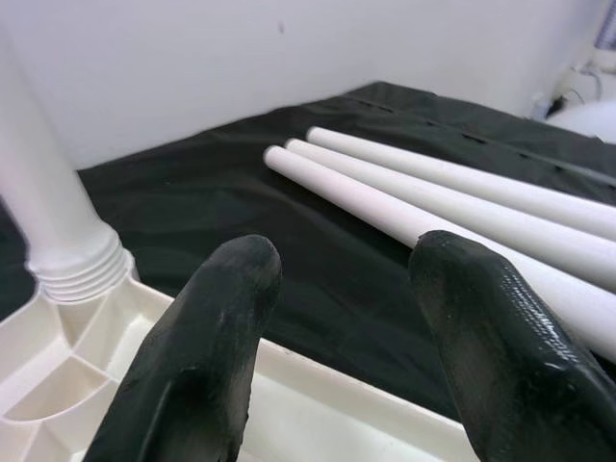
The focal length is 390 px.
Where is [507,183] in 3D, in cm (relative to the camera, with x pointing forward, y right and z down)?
(35.8, 17.9, -4.3)

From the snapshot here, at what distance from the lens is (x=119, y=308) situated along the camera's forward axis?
24.7 cm

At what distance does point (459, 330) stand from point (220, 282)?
0.152ft

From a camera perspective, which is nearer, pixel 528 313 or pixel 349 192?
pixel 528 313

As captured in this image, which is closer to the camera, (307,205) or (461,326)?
(461,326)

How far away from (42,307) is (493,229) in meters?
0.33

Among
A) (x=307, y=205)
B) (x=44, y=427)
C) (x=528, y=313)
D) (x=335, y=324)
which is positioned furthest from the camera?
(x=307, y=205)

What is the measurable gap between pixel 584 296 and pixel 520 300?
22.7cm

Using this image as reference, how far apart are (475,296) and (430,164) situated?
1.152ft

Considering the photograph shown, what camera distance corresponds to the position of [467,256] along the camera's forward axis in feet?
0.26

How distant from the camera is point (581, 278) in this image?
11.24 inches

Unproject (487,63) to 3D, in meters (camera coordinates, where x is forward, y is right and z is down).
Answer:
(0.860, 0.386, -0.369)

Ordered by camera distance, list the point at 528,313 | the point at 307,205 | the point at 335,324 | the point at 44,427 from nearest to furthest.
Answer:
the point at 528,313 → the point at 44,427 → the point at 335,324 → the point at 307,205

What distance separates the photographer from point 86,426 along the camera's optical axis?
0.665 feet

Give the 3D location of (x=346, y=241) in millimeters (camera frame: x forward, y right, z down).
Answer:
(356, 31, 10)

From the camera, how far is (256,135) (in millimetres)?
521

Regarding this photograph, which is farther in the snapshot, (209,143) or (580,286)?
(209,143)

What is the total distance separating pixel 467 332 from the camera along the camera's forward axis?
0.237ft

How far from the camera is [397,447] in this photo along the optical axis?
197 mm

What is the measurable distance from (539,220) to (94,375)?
0.33m

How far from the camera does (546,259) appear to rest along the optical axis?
0.30 meters

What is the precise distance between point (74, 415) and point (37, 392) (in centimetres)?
3.0

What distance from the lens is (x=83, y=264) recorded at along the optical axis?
0.737 ft
